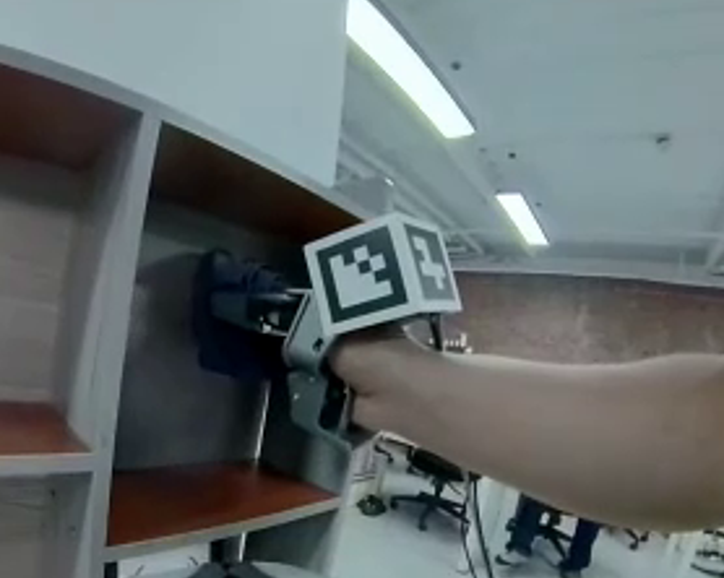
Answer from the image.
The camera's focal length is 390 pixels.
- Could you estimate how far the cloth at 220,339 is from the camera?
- 13.3 in, roughly.
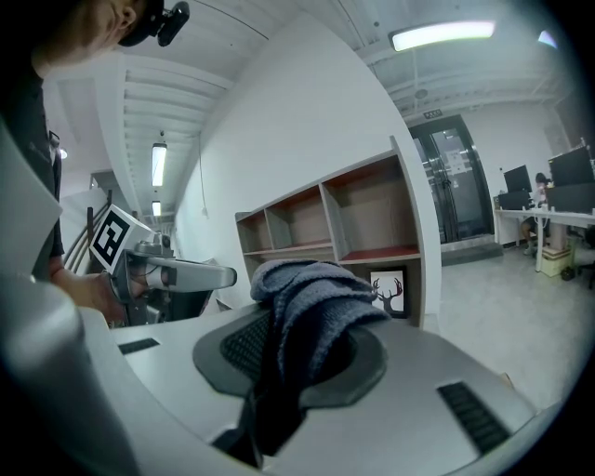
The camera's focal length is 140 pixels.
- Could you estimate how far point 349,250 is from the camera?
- 21.3 in, roughly.
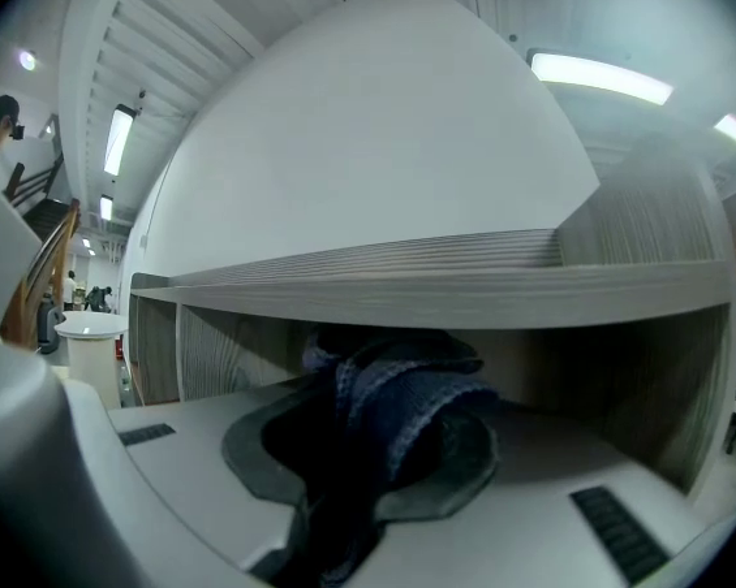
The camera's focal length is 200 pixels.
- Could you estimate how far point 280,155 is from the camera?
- 11.6 in, roughly.
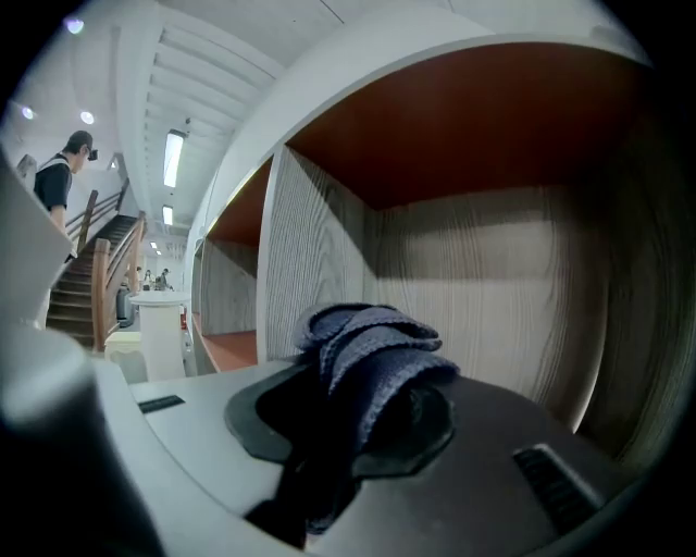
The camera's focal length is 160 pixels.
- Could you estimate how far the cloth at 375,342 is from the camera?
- 3.0 in, roughly.
